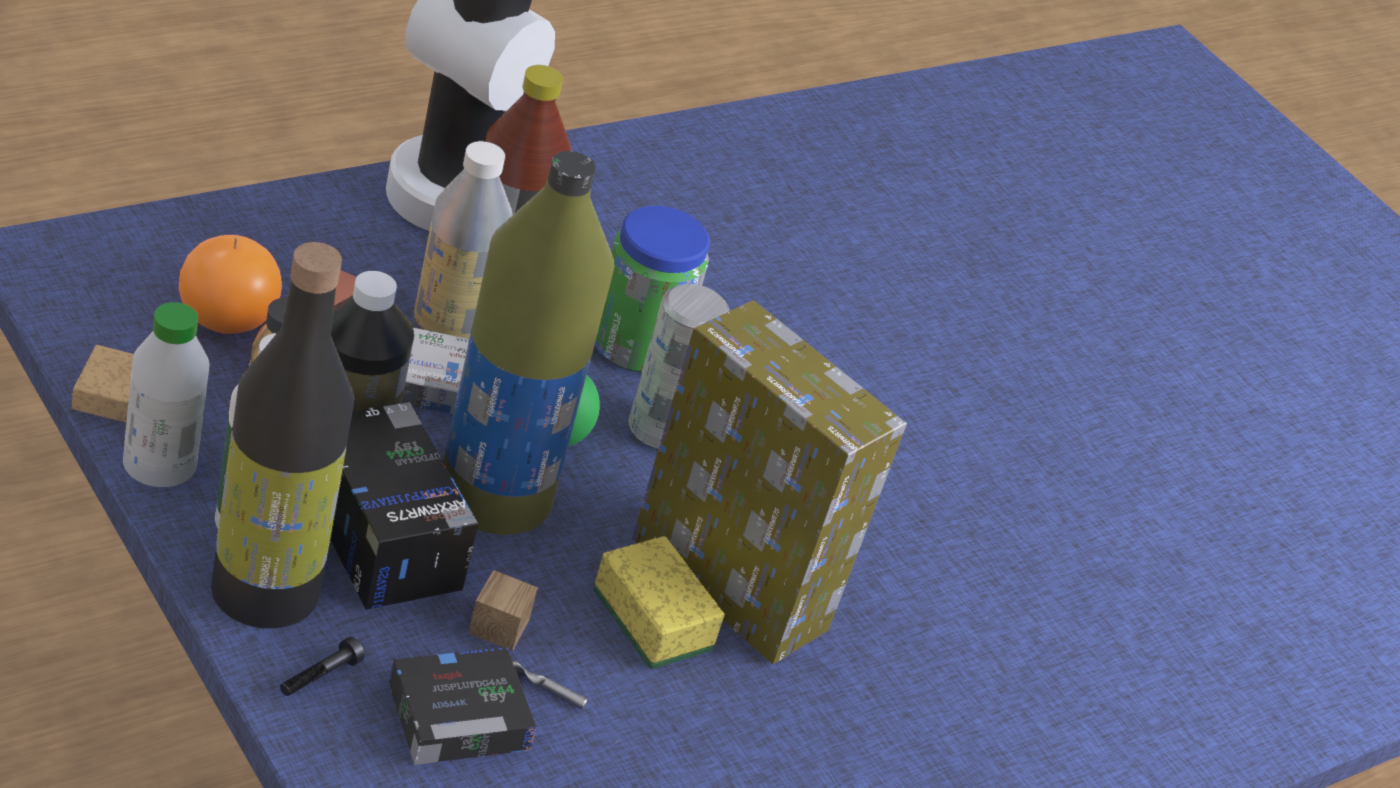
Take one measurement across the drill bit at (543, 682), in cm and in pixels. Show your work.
True span ~ 5.6 cm
Edge pixels: (515, 667), (585, 704)
Span in pixels = sqrt((585 - 515)**2 + (704 - 667)**2) = 79 px
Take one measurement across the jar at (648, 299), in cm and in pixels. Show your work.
True span ~ 13.6 cm
Edge pixels: (631, 370), (672, 208)
Span in pixels = sqrt((672 - 631)**2 + (370 - 208)**2) = 167 px
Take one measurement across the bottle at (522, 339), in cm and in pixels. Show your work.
True span ~ 8.6 cm
Edge pixels: (472, 327), (590, 357)
Span in pixels = sqrt((590 - 472)**2 + (357 - 327)**2) = 122 px
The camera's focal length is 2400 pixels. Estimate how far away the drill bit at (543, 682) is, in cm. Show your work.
Depth = focal length * true span / span in pixels = 2400 * 5.6 / 79 = 170.1 cm
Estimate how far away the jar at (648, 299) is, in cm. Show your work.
Depth = focal length * true span / span in pixels = 2400 * 13.6 / 167 = 195.4 cm
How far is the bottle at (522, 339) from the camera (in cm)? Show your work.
Depth = focal length * true span / span in pixels = 2400 * 8.6 / 122 = 169.2 cm
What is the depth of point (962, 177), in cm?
229.1
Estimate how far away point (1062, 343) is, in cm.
212.7
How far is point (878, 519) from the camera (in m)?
1.896
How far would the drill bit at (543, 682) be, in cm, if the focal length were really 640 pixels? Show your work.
Depth = focal length * true span / span in pixels = 640 * 5.6 / 79 = 45.4 cm
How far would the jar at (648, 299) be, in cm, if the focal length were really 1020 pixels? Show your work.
Depth = focal length * true span / span in pixels = 1020 * 13.6 / 167 = 83.1 cm
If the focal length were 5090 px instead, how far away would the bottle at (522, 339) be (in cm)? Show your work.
Depth = focal length * true span / span in pixels = 5090 * 8.6 / 122 = 358.8 cm
